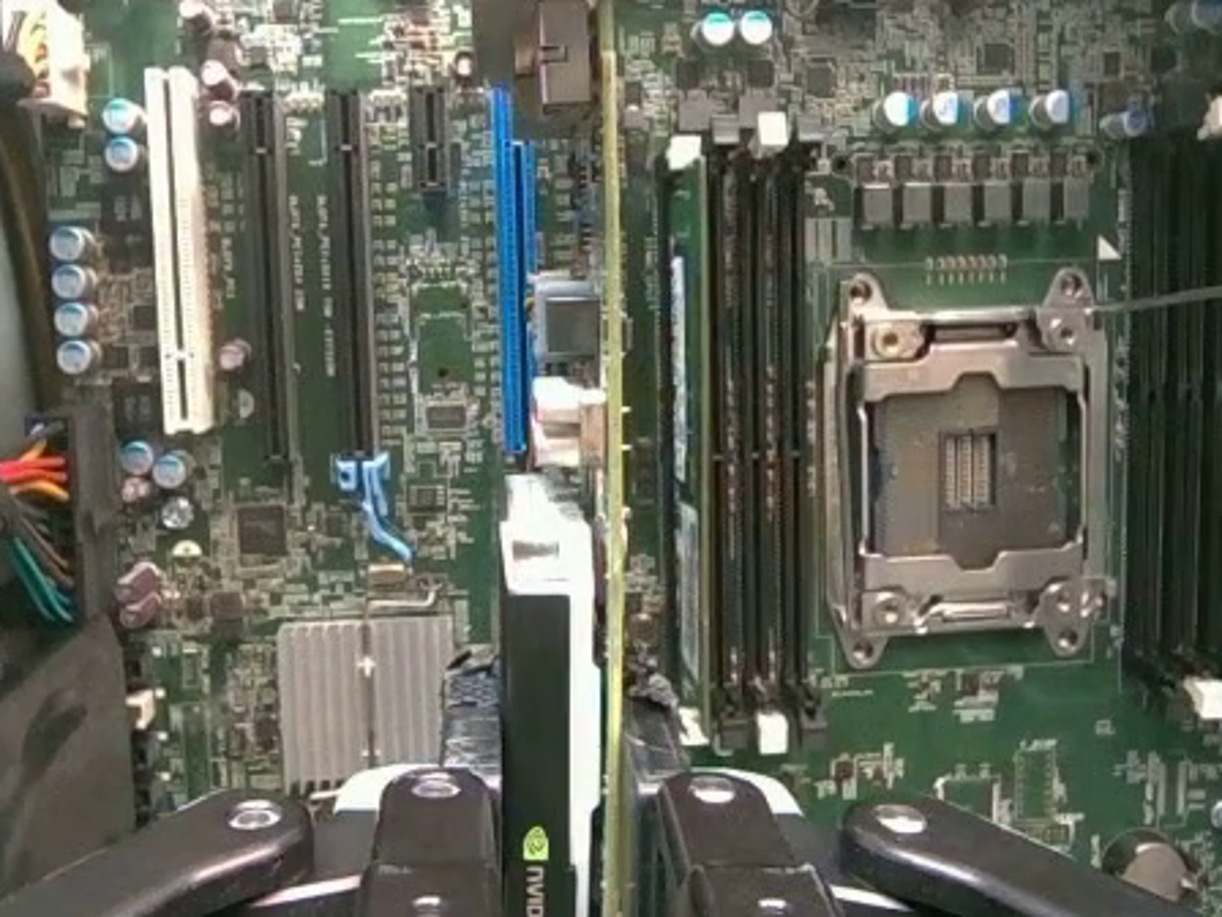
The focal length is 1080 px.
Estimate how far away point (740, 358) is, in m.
0.272
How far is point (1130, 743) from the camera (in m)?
0.289
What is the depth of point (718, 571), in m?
0.275
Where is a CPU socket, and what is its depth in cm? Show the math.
Location: (969, 416)
Edges: (962, 312), (971, 628)
Size in pixels = sqrt((971 - 962)^2 + (628 - 312)^2) = 316 px
True size ≈ 8.3 cm
Distance = focal length * true size / size in pixels = 1080 * 8.3 / 316 = 28.4 cm
